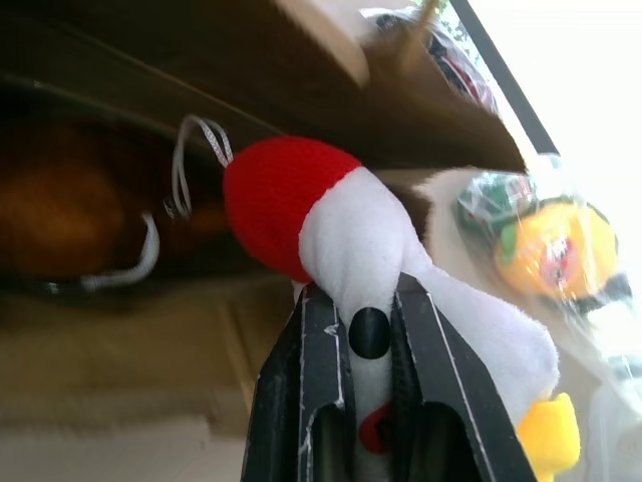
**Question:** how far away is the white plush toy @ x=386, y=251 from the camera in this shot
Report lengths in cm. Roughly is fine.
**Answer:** Maybe 8 centimetres.

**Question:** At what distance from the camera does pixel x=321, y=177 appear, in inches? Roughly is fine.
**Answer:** Around 3 inches.

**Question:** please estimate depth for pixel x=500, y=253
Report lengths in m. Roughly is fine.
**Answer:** I'd estimate 0.39 metres.

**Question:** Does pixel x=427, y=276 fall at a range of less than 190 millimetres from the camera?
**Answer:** Yes.

